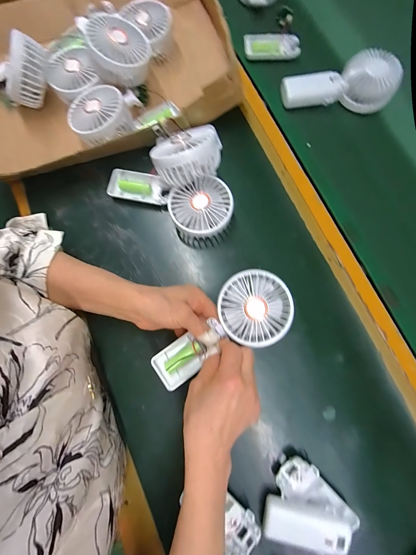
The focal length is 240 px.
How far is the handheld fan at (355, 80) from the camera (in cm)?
39.5
